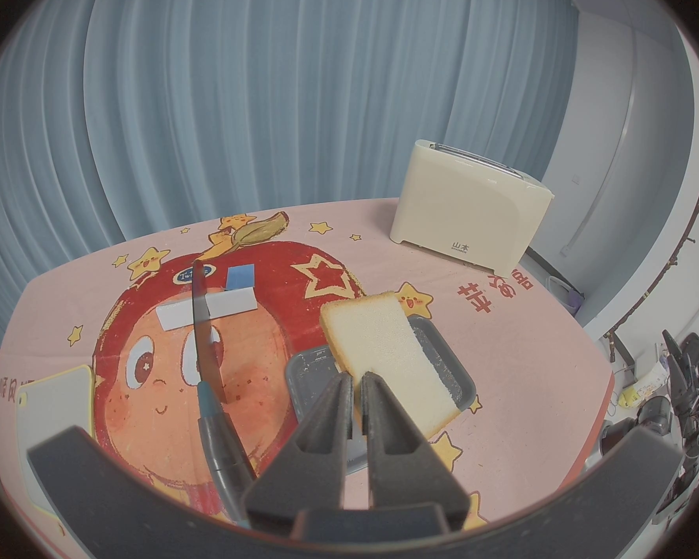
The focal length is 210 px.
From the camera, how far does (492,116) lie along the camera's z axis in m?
0.89

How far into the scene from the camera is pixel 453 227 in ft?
0.94

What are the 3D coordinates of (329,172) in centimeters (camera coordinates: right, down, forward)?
(-9.4, -49.4, 87.5)

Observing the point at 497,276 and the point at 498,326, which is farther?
the point at 497,276

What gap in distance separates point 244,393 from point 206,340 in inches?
2.27

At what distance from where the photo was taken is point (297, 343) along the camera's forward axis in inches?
7.92

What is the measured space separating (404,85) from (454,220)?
0.89 metres

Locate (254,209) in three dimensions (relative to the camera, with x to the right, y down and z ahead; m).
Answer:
(-0.430, -0.316, 0.853)

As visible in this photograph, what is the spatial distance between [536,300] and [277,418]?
407mm

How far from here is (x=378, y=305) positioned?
0.10m

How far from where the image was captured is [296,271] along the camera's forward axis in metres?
0.28

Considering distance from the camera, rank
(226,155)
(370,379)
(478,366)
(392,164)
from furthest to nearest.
(392,164)
(226,155)
(478,366)
(370,379)

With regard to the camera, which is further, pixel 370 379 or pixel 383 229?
pixel 383 229

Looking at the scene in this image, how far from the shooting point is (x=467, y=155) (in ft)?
0.89

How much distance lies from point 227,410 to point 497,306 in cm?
35.0

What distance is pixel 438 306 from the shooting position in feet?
0.83

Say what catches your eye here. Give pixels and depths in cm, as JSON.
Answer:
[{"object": "knife", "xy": [208, 371], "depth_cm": 12.6}, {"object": "grey tray", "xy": [452, 361], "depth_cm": 18.7}, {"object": "bread slice", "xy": [387, 349], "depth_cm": 9.3}]

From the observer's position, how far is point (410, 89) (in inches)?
27.60
